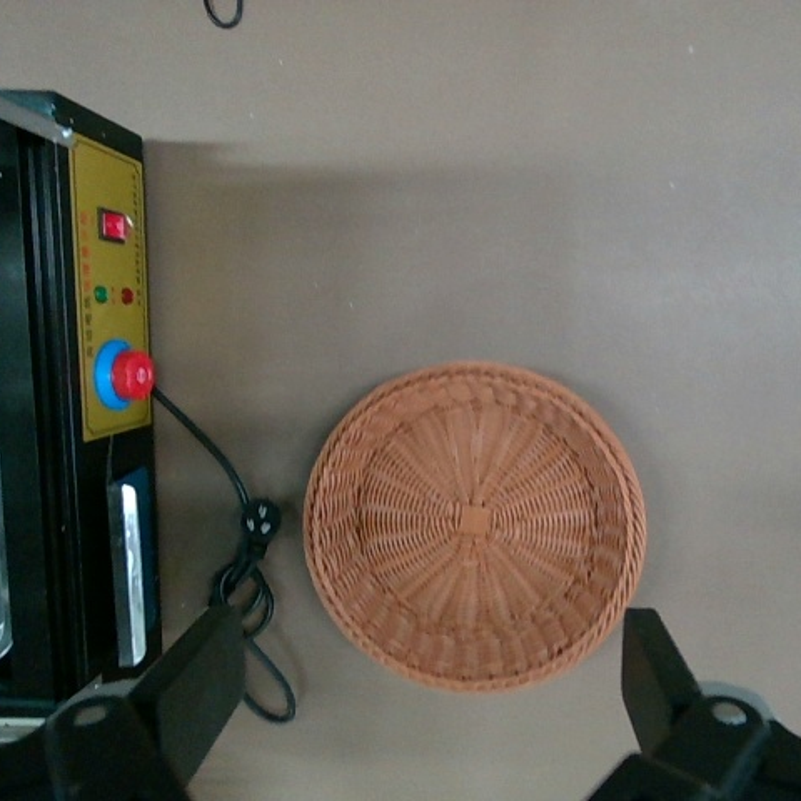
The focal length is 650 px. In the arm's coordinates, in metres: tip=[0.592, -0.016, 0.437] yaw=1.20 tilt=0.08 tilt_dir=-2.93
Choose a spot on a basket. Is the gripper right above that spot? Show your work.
Basket: at (473, 524)
Where the gripper would land: (491, 421)
Gap right in the image ≈ -0.018 m
Gap up in the image ≈ -0.094 m
Image right, in the arm's axes = (cos(yaw), sin(yaw)) = (cos(1.20), sin(1.20)) = (0.362, 0.932)
Image up, in the arm's axes = (-sin(yaw), cos(yaw)) = (-0.932, 0.362)
Move = gap right * image right + gap up * image up = -0.018 * (0.362, 0.932) + (-0.094) * (-0.932, 0.362) = (0.081, -0.051) m
Target = tip + move = (0.592, -0.016) + (0.081, -0.051) = (0.673, -0.067) m
Length of the move = sqrt(0.081^2 + (-0.051)^2) = 0.096 m
Lined up (within 0.02 m)? 0.096 >= 0.02, so no
